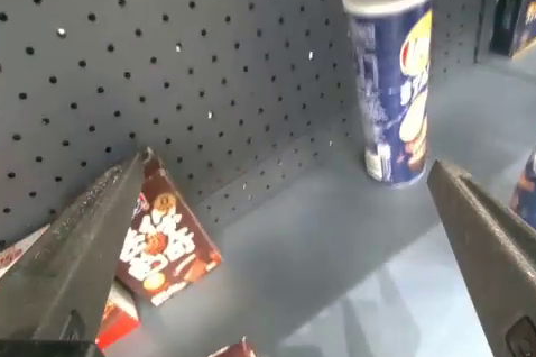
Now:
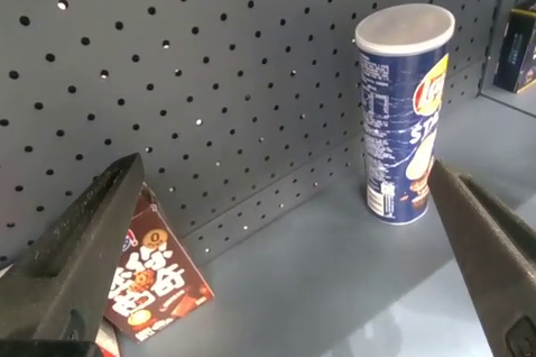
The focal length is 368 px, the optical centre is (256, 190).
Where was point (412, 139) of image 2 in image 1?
[402, 101]
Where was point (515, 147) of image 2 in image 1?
[510, 109]
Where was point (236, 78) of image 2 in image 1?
[233, 49]
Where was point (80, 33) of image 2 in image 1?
[86, 10]
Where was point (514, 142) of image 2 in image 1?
[509, 104]
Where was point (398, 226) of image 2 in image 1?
[396, 187]
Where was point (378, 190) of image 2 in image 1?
[375, 152]
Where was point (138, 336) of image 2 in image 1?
[153, 300]
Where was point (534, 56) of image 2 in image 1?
[527, 20]
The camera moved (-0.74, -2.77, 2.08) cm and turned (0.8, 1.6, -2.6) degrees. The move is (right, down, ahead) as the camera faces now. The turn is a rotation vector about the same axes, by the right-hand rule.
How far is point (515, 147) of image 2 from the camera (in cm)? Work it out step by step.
Same point in image 1: (510, 109)
Lens distortion: small
With the camera's turn undone = (510, 109) rotated by (-0.8, -1.6, 2.6) degrees = (498, 127)
Disparity in y = 127 - 147 = -20 px
Pixels from centre = 127 - 190 = -63 px
Depth = (focal length × move down - pixels from centre × move ahead) / disparity = (368 × (-2.77) - (-63) × 2.08) / (-20) = (-1019.36 - (-131.04)) / (-20) = -888.32 / (-20) = 44.4 cm
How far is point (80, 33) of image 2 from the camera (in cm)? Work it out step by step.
Same point in image 1: (86, 10)
Lens distortion: small
With the camera's turn undone = (86, 10) rotated by (-0.8, -1.6, 2.6) degrees = (83, 6)
Disparity in y = 6 - 33 = -27 px
Pixels from centre = 6 - 190 = -184 px
Depth = (focal length × move down - pixels from centre × move ahead) / disparity = (368 × (-2.77) - (-184) × 2.08) / (-27) = (-1019.36 - (-382.72)) / (-27) = -636.64 / (-27) = 23.6 cm
